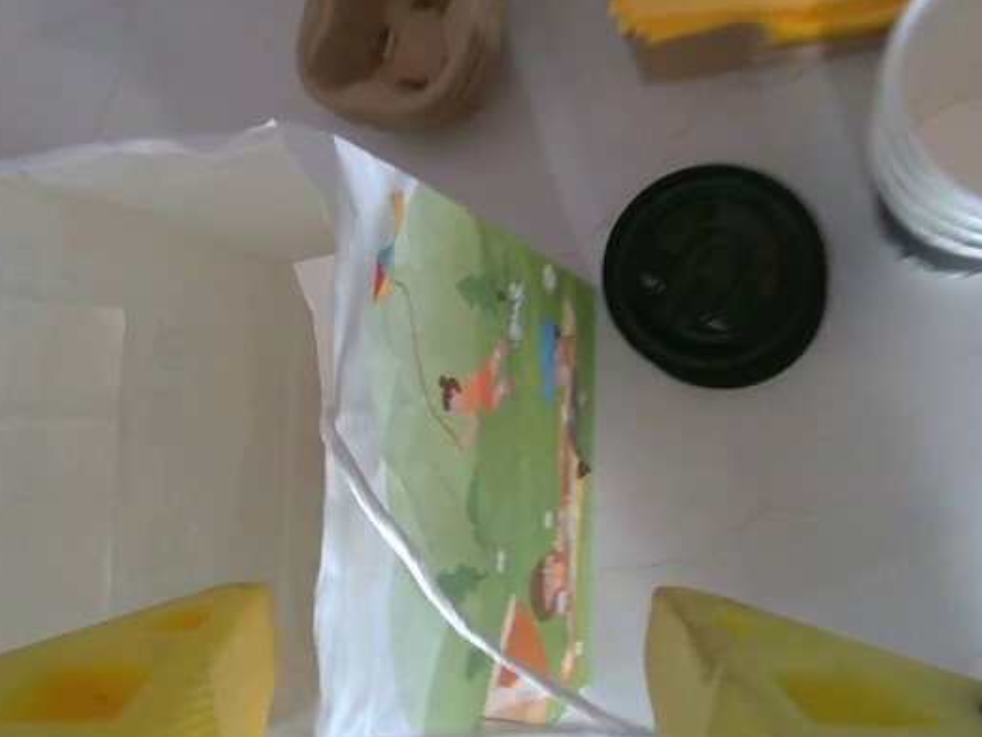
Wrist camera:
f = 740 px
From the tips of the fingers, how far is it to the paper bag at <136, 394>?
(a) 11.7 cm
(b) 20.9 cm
(b) 20.9 cm

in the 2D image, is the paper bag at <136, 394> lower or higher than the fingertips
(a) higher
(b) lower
(a) higher

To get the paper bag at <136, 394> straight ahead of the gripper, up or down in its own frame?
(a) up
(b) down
(b) down

